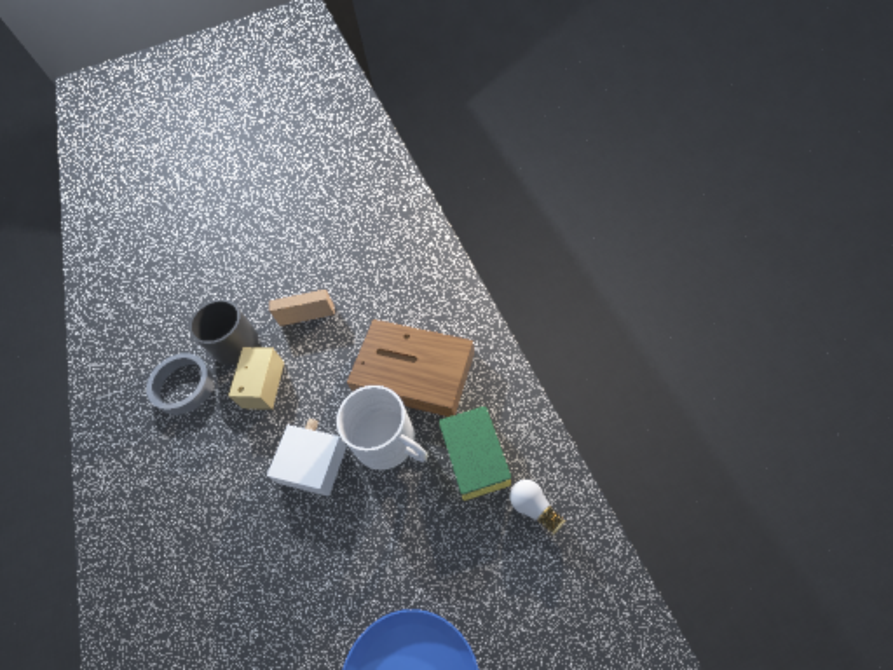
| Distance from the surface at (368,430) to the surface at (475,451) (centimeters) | 16.2 |
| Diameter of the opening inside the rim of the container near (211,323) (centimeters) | 7.0 |
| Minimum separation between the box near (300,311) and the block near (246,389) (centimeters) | 6.5 |
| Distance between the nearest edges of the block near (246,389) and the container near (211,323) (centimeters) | 1.2 |
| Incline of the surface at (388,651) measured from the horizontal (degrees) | 0 |
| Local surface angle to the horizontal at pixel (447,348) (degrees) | 0 |
